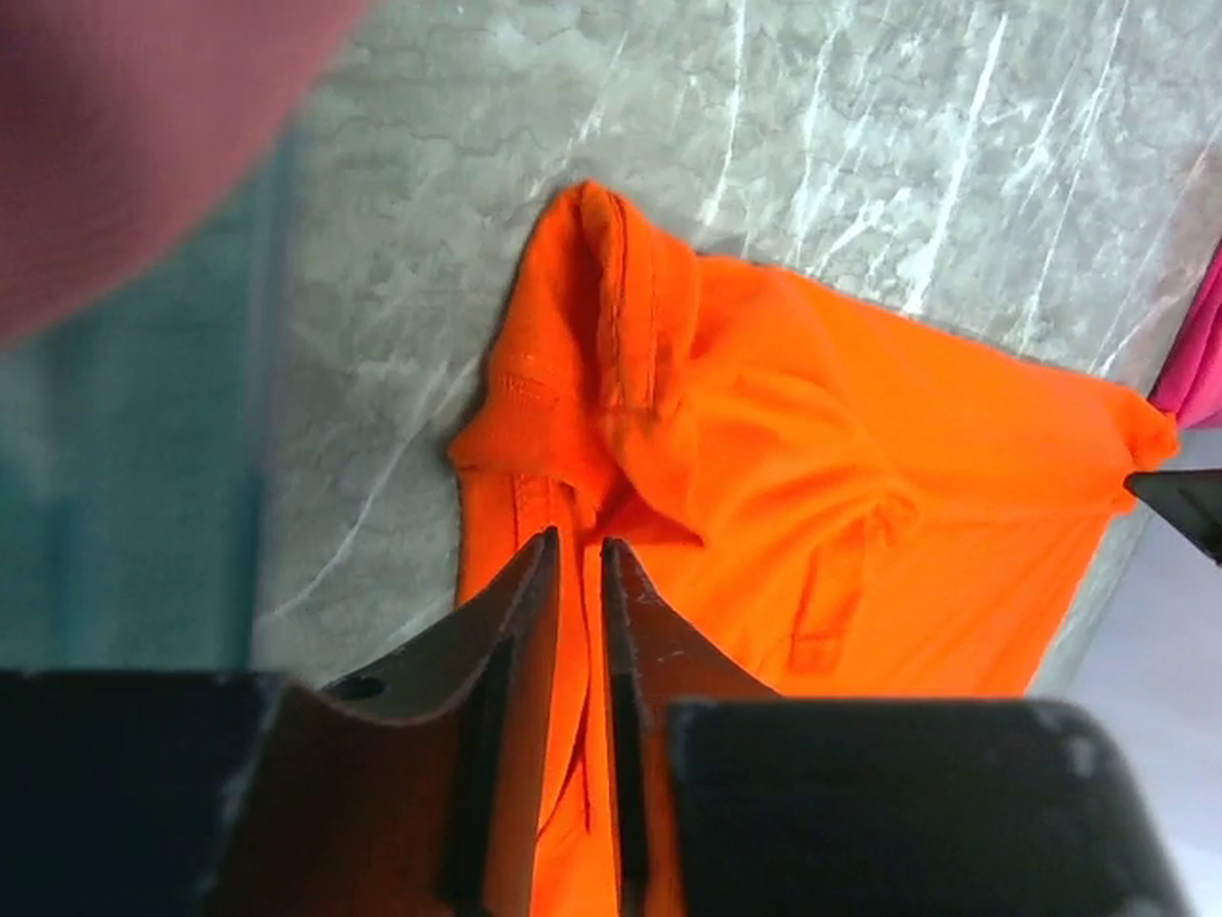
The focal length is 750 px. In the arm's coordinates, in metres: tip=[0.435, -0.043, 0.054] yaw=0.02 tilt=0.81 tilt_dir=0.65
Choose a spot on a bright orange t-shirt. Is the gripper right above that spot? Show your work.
Bright orange t-shirt: at (860, 495)
Going straight down, the gripper lands at: (484, 487)
Error right in the image ≈ 0.152 m
Error up in the image ≈ -0.048 m
Image right, in the arm's axes = (cos(yaw), sin(yaw)) = (cos(0.02), sin(0.02)) = (1.000, 0.020)
Image up, in the arm's axes = (-sin(yaw), cos(yaw)) = (-0.020, 1.000)
Move = error right × image right + error up × image up = 0.152 × (1.000, 0.020) + (-0.048) × (-0.020, 1.000) = (0.153, -0.045) m
Target = tip + move = (0.435, -0.043) + (0.153, -0.045) = (0.588, -0.088) m
Length of the move = √(0.153² + (-0.045)²) = 0.159 m
Lined up (within 0.02 m)? 0.159 ≥ 0.02, so no
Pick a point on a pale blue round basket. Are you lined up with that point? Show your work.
Pale blue round basket: at (115, 535)
Going straight down, the gripper lands at: (484, 487)
Error right in the image ≈ -0.072 m
Error up in the image ≈ 0.010 m, ignoring height (the point only appears below the landing spot because of the viewpoint)
Image right, in the arm's axes = (cos(yaw), sin(yaw)) = (cos(0.02), sin(0.02)) = (1.000, 0.020)
Image up, in the arm's axes = (-sin(yaw), cos(yaw)) = (-0.020, 1.000)
Move = error right × image right + error up × image up = -0.072 × (1.000, 0.020) + 0.010 × (-0.020, 1.000) = (-0.072, 0.009) m
Target = tip + move = (0.435, -0.043) + (-0.072, 0.009) = (0.363, -0.034) m
Length of the move = √((-0.072)² + 0.009²) = 0.073 m
Lined up (within 0.02 m)? 0.073 ≥ 0.02, so no
